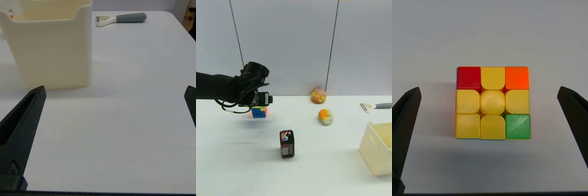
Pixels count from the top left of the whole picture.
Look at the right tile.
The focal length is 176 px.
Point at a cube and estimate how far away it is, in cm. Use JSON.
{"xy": [493, 103], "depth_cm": 13.8}
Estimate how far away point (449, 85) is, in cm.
20.1
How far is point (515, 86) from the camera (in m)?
0.14
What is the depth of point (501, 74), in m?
0.14
